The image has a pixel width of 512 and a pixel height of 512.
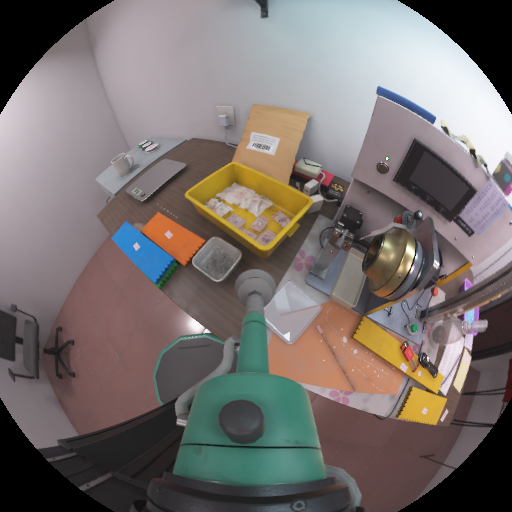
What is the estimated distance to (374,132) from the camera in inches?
6.90

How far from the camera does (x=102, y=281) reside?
1.16 metres

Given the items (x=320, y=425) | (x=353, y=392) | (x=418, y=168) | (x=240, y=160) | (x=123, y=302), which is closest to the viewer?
(x=418, y=168)

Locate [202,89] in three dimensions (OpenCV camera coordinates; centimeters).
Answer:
(-21.5, -66.9, 45.9)

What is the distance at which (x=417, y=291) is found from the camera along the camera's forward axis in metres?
0.16

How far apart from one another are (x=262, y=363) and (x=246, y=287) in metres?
0.10

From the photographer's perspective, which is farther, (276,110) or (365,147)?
(276,110)

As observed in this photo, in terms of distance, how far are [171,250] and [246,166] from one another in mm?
291

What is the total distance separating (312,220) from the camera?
1.394ft

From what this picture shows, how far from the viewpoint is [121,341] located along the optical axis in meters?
0.93

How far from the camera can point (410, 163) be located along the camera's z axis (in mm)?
168

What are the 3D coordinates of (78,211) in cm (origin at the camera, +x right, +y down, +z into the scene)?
(-160.1, -40.1, 97.2)

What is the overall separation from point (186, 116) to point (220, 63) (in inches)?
13.91

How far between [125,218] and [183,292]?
0.36 meters

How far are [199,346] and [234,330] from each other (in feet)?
1.83

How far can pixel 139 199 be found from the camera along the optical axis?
475 mm

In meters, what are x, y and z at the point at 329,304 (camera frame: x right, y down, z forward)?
(0.147, 0.097, 0.322)

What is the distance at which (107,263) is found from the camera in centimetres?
124.4

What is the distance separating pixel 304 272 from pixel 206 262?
210 millimetres

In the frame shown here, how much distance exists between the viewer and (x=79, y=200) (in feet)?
3.08

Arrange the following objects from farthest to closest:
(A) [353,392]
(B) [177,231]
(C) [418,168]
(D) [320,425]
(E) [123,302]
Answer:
1. (E) [123,302]
2. (D) [320,425]
3. (B) [177,231]
4. (A) [353,392]
5. (C) [418,168]

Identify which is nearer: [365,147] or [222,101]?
[365,147]

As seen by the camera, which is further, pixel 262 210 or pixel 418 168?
pixel 262 210
